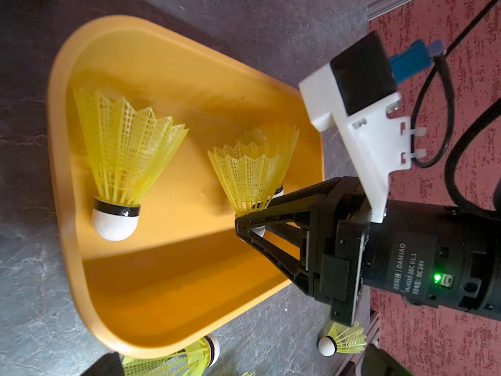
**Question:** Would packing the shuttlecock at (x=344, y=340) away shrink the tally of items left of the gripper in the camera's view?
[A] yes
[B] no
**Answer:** B

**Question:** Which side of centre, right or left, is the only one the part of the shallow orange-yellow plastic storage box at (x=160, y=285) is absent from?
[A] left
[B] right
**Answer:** B

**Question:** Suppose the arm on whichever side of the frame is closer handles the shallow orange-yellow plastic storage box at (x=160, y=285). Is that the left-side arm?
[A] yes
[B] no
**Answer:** A

